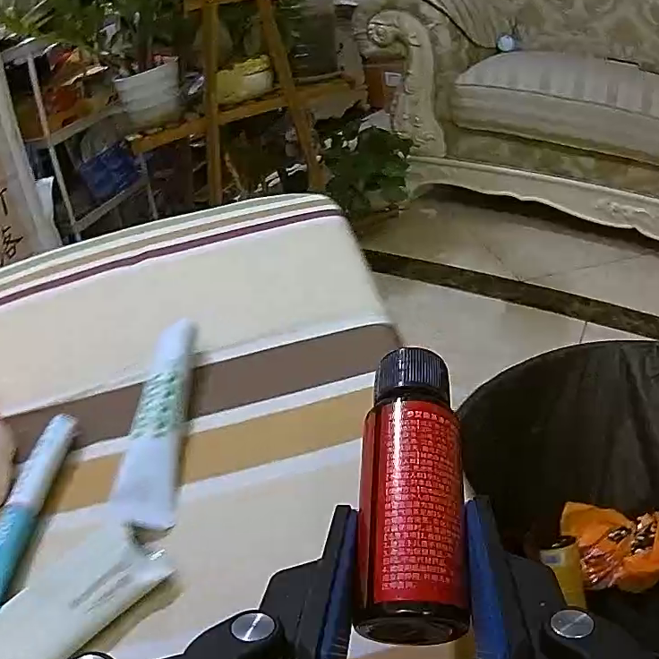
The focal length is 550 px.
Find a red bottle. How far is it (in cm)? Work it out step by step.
Position in the image: (410, 500)
Endpoints: (359, 499), (462, 493)
Size in pixels = √((462 - 359)² + (499 - 493)²) = 103 px
Real size ≈ 2.2 cm
Distance from the camera = focal length · real size / size in pixels = 550 · 2.2 / 103 = 11.7 cm
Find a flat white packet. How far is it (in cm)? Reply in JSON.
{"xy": [64, 622], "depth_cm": 13.3}
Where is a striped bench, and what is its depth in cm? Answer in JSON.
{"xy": [242, 286], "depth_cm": 27.1}
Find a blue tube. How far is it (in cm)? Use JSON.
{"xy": [19, 518], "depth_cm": 16.0}
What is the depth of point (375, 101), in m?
2.50
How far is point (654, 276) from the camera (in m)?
1.38
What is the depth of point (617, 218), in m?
1.41
